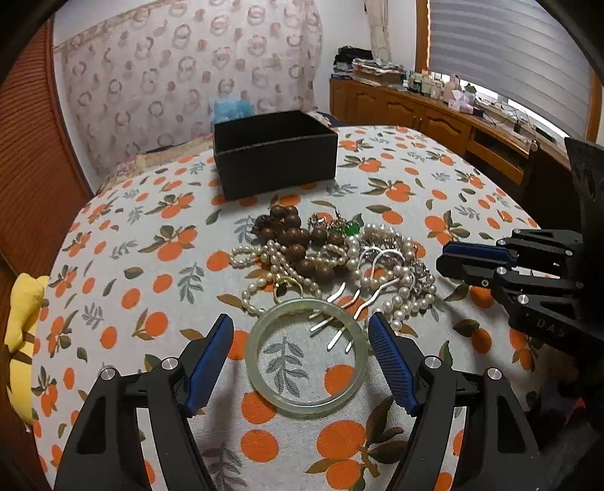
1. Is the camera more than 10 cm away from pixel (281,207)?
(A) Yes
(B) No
(A)
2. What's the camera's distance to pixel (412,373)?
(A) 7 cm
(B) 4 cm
(A)
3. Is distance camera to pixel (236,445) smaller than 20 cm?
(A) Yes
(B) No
(A)
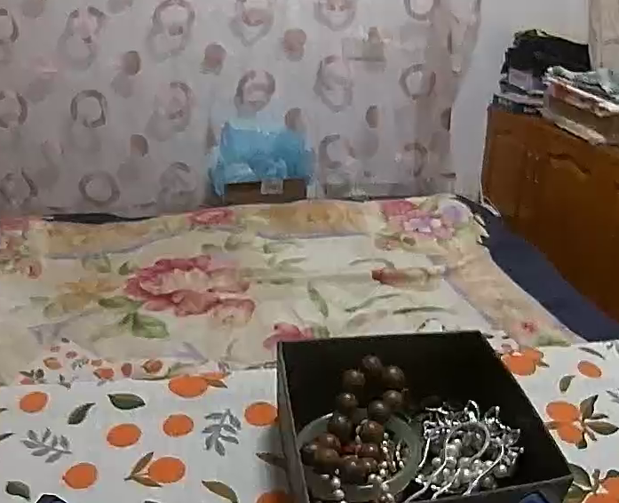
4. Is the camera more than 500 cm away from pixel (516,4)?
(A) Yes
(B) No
(B)
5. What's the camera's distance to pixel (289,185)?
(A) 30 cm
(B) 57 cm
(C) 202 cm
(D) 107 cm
(C)
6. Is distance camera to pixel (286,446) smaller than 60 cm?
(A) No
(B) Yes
(B)
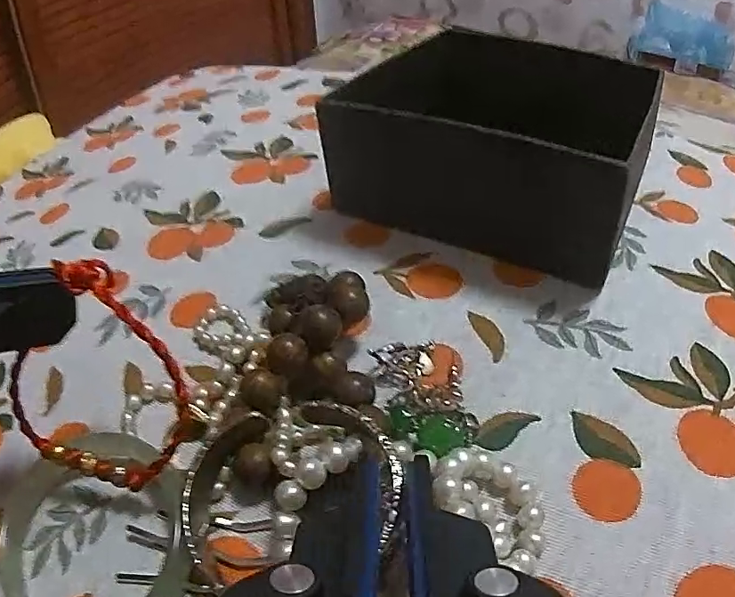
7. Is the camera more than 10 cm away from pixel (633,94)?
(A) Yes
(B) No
(A)
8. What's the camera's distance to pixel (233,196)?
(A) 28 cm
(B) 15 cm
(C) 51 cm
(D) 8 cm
(A)
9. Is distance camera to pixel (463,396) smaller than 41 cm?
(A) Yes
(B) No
(A)
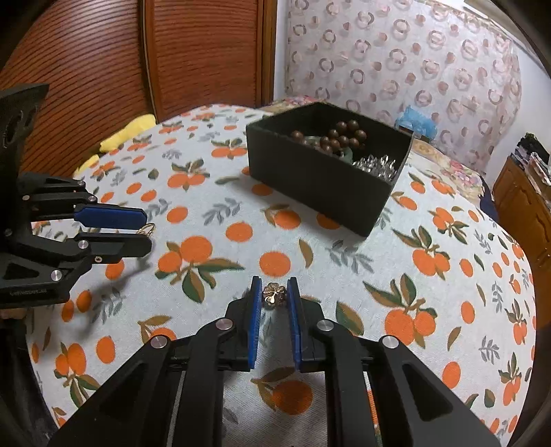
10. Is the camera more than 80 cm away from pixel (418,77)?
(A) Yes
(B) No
(A)
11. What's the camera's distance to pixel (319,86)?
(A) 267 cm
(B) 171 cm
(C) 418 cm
(B)
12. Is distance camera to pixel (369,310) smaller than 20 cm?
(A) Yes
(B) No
(A)
